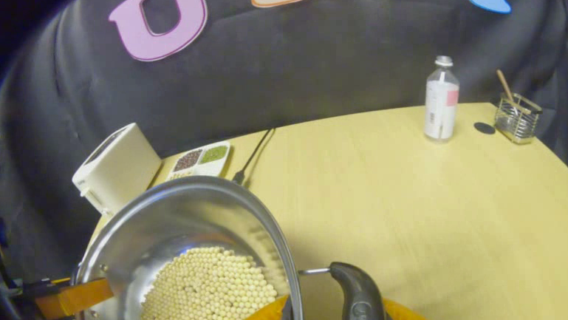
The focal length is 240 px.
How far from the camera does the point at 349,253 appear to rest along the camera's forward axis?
0.889 feet

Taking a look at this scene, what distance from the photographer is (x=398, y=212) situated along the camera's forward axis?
301 mm

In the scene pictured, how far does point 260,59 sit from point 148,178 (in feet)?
1.386

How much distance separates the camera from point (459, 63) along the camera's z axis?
1.392ft

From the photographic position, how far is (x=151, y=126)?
0.546m

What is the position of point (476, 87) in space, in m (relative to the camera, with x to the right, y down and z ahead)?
(0.493, -0.256, 0.457)

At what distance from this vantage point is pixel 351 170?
0.403 meters

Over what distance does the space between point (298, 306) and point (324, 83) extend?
0.516 metres

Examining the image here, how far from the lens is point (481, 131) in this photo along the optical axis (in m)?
0.392

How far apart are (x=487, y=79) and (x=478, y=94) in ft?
0.200

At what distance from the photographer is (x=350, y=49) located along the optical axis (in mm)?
456

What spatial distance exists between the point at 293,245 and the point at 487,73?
67.5cm

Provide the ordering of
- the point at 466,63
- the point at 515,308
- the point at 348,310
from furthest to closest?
the point at 466,63 > the point at 515,308 > the point at 348,310

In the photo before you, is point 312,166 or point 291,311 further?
point 312,166

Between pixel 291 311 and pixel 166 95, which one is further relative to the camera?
pixel 166 95

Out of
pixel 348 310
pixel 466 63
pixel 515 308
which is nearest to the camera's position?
pixel 348 310

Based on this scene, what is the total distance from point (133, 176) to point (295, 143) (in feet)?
1.327

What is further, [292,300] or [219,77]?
[219,77]

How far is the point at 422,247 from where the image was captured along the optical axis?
24.2 cm

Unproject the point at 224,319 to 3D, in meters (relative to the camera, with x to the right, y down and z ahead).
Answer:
(-0.062, 0.153, 0.159)

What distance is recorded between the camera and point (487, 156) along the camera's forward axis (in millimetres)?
331

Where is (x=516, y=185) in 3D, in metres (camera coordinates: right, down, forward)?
(0.391, 0.029, 0.254)

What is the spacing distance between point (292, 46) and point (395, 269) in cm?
50.5
